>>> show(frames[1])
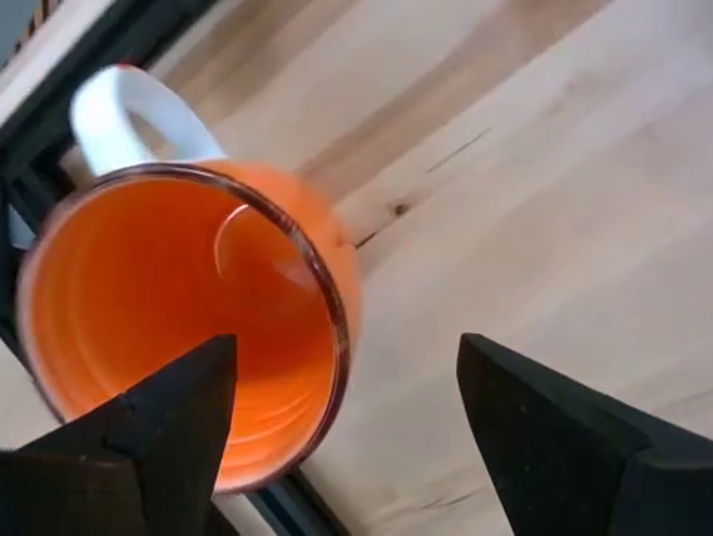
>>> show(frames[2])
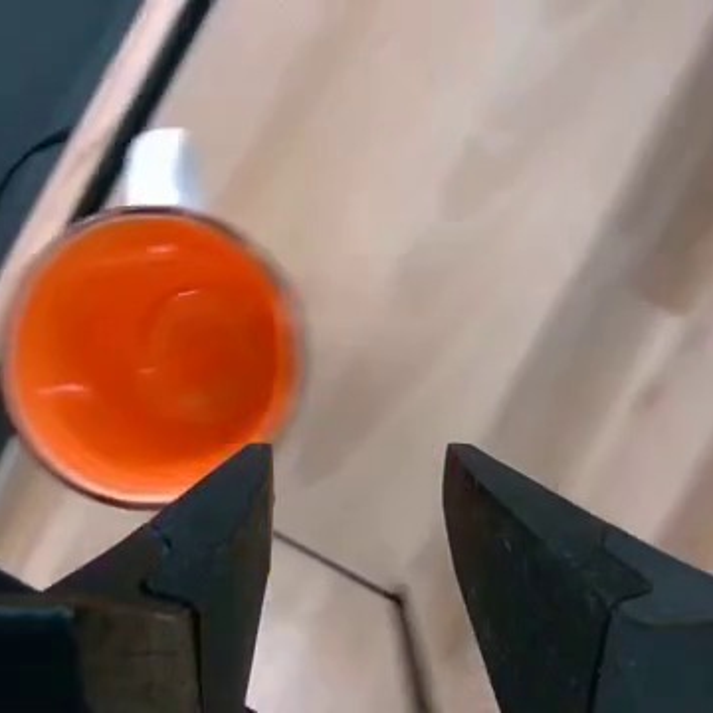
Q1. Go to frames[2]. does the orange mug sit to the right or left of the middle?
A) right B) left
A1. B

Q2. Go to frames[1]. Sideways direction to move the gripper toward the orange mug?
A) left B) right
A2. A

